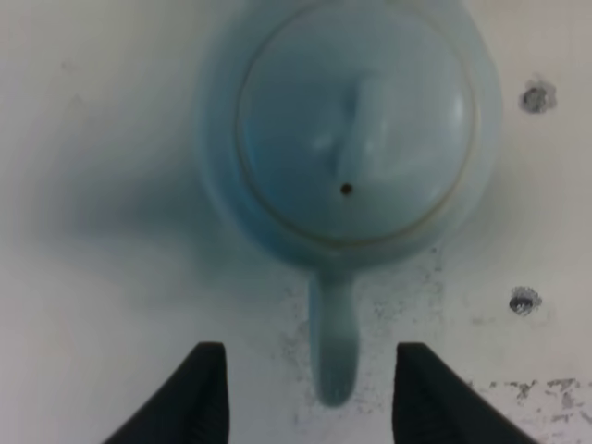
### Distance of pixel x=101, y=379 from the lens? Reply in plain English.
Seen from the camera, pixel x=101, y=379 lies at a depth of 19.6 centimeters.

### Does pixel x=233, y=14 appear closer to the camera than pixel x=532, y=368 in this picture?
yes

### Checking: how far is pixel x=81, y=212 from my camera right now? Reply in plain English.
From the viewpoint of this photo, pixel x=81, y=212 is 18.3 centimeters away.

